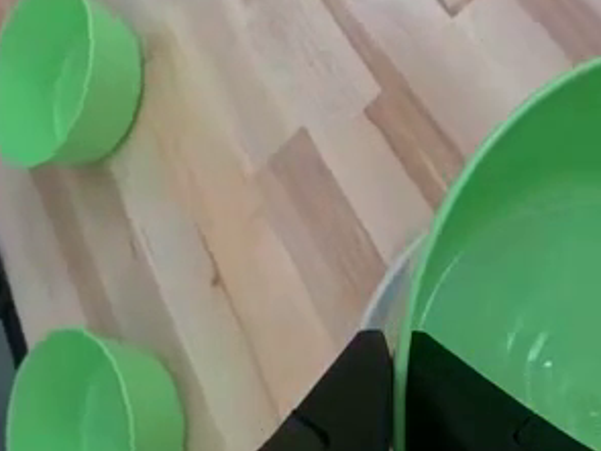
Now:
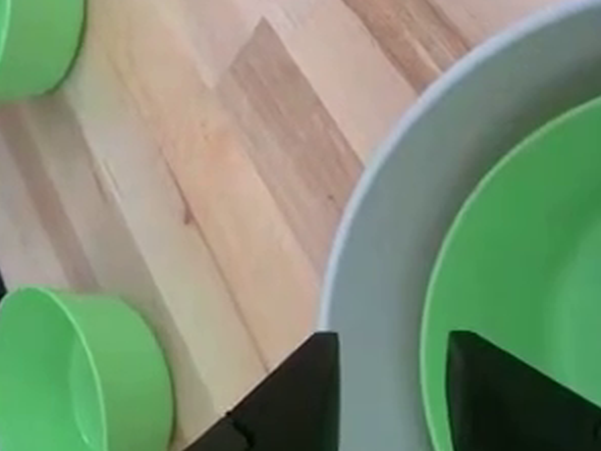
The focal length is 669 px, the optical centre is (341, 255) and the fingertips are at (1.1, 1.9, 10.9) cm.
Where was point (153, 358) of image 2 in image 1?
[172, 401]
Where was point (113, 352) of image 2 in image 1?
[141, 390]
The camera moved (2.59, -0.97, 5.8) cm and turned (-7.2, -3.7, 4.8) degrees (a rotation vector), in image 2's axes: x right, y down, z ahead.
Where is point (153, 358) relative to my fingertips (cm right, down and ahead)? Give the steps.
In image 1: (172, 401)
Lens distortion: small
With the camera's turn undone = (172, 401) rotated by (7.2, 3.7, -4.8) degrees = (229, 325)
Disparity in x = 229 − 153 = 76 px
Pixels from centre = 229 − 341 = -112 px
Depth = (focal length × move right − pixels from centre × move ahead) / disparity = (669 × 2.59 − (-112) × 5.8) / 76 = (1732.71 − (-649.6)) / 76 = 2382.31 / 76 = 31.3 cm
Right of the camera = (x − centre x) × depth / focal length = (153 − 341) × 31.3 / 669 = -8.8 cm
Down from the camera = (y − centre y) × depth / focal length = (358 − 255) × 31.3 / 669 = 4.8 cm
From the fingertips = (right, down, depth) − fingertips = (-8.8, 4.8, 31.3) − (1.1, 1.9, 10.9) = (-9.9, 2.9, 20.4) cm
Between the fingers? no
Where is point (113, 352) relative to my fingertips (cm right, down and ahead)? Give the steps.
In image 1: (141, 390)
Lens distortion: small
With the camera's turn undone = (141, 390) rotated by (7.2, 3.7, -4.8) degrees = (198, 317)
Disparity in x = 198 − 113 = 85 px
Pixels from centre = 198 − 341 = -143 px
Depth = (focal length × move right − pixels from centre × move ahead) / disparity = (669 × 2.59 − (-143) × 5.8) / 85 = (1732.71 − (-829.4)) / 85 = 2562.11 / 85 = 30.1 cm
Right of the camera = (x − centre x) × depth / focal length = (113 − 341) × 30.1 / 669 = -10.3 cm
Down from the camera = (y − centre y) × depth / focal length = (352 − 255) × 30.1 / 669 = 4.4 cm
From the fingertips = (right, down, depth) − fingertips = (-10.3, 4.4, 30.1) − (1.1, 1.9, 10.9) = (-11.4, 2.5, 19.2) cm
Between the fingers? no
